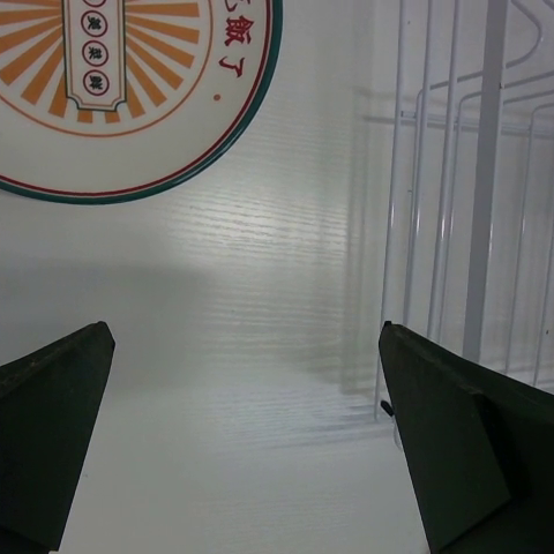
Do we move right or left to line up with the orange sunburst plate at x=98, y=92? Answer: Left.
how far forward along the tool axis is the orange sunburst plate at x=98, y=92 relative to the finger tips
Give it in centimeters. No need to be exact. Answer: 14 centimeters.
